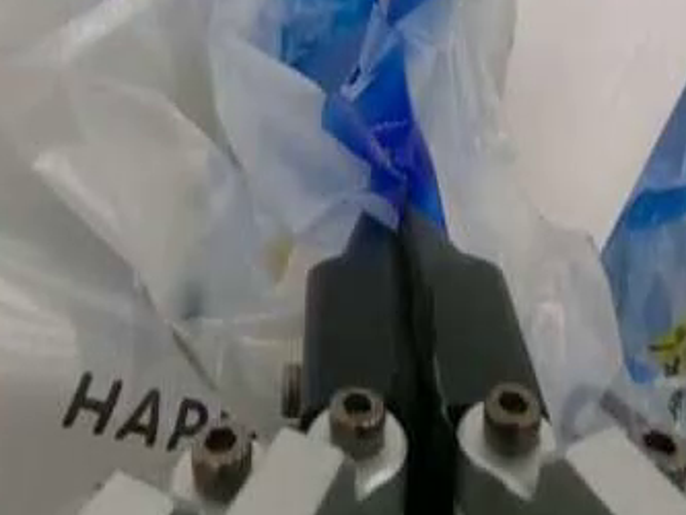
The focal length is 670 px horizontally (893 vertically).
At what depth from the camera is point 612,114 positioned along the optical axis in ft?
1.984

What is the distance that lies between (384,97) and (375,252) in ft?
0.114

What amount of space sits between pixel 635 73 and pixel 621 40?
0.049 meters

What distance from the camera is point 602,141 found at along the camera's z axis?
620 millimetres

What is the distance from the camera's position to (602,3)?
514mm

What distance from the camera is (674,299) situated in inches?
34.69

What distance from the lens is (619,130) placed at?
2.066 ft

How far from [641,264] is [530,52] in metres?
0.494

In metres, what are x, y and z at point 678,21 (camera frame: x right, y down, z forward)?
(0.298, -0.157, 0.589)

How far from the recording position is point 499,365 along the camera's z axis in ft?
0.329

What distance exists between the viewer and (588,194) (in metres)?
0.654

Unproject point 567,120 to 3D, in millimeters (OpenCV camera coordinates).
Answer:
(191, -88, 567)

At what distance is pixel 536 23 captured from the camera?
1.581 ft

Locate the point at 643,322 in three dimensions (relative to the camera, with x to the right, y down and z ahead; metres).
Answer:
(0.409, 0.065, 0.911)

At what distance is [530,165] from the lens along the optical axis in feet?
1.878
